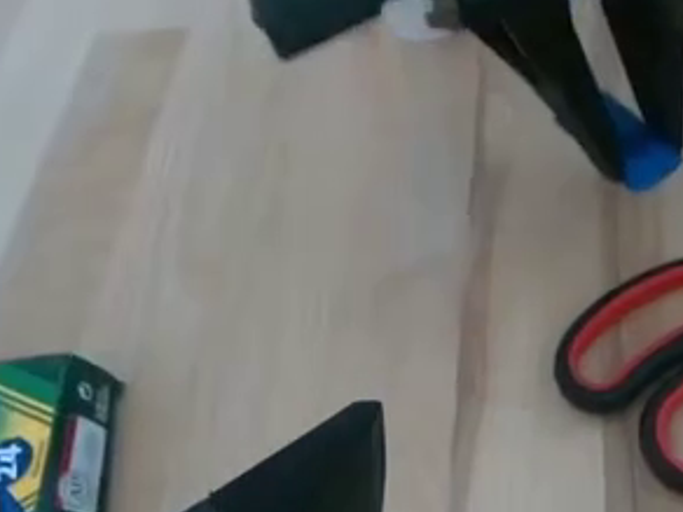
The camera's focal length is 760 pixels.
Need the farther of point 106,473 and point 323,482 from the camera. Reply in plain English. Point 106,473, by depth.
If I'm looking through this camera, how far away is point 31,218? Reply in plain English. It's roughly 13.3 inches from the lens.
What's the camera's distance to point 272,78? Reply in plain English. It's roughly 13.6 inches from the lens.
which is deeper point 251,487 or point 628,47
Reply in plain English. Point 628,47 is the farther one.
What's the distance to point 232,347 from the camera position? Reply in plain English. Close to 10.8 inches.
